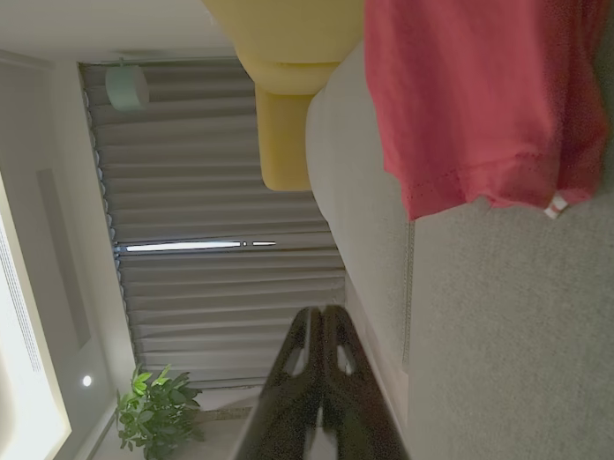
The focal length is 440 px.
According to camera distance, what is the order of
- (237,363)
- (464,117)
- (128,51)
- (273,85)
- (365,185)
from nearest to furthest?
(464,117)
(365,185)
(273,85)
(128,51)
(237,363)

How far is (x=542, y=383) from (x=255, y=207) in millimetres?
3645

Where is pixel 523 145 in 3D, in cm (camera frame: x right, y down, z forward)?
(7.0, -2.7, 14.2)

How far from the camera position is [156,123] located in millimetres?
3603

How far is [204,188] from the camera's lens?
3.725 metres

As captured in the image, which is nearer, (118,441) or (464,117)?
(464,117)

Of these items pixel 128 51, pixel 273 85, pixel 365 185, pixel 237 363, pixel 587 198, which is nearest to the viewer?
pixel 587 198

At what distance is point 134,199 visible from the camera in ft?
12.238

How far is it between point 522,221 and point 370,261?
51.5cm

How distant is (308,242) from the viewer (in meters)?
3.858

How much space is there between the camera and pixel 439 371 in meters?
0.306

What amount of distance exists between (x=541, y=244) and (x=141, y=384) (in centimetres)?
374.9

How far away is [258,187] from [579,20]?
3.629 meters

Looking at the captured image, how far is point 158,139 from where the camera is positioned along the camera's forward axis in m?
3.626

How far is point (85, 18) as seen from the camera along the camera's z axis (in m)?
2.126

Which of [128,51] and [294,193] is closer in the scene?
[128,51]

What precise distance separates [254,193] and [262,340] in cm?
139.2

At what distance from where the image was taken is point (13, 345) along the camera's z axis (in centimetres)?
302.4

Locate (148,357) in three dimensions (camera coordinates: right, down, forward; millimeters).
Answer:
(-1514, 1218, 4068)

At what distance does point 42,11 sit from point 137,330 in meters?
2.809

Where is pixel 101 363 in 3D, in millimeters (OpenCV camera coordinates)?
(-1904, 1238, 3940)

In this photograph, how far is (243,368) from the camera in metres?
4.117

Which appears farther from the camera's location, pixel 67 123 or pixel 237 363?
pixel 237 363
